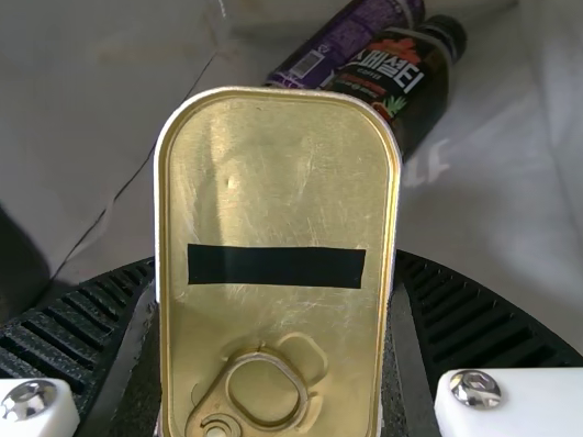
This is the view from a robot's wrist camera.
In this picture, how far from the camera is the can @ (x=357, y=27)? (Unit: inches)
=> about 12.9 inches
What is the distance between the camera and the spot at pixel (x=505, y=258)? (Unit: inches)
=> about 10.3 inches
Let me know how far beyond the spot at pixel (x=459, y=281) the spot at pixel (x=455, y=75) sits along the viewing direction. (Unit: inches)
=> about 10.2 inches
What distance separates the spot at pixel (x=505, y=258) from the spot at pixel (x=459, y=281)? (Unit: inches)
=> about 7.5 inches
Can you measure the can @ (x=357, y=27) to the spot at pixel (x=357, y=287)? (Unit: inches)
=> about 11.1 inches
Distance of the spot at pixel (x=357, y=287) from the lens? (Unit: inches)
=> about 3.9 inches
